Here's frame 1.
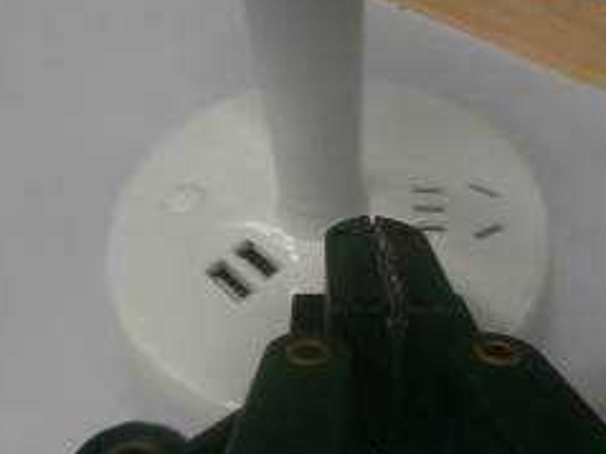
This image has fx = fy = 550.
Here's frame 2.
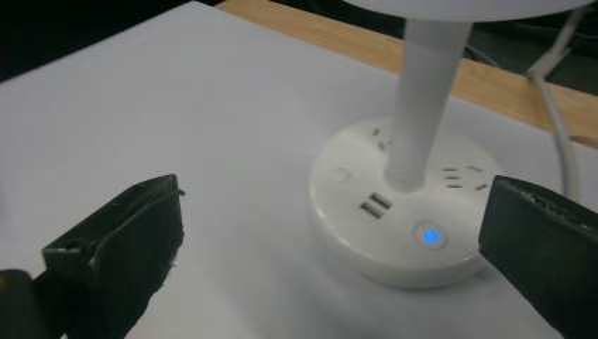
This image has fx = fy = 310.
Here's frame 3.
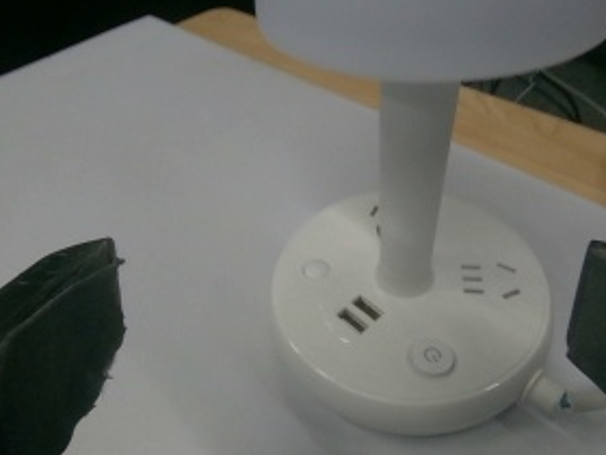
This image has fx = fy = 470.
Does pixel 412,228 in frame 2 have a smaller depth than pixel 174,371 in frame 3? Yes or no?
yes
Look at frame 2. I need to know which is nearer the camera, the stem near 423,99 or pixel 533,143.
stem near 423,99
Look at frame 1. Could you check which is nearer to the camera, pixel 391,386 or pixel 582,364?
pixel 391,386
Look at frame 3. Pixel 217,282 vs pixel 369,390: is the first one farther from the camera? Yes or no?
yes
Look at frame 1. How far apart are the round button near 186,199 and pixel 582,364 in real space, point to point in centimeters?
11.6
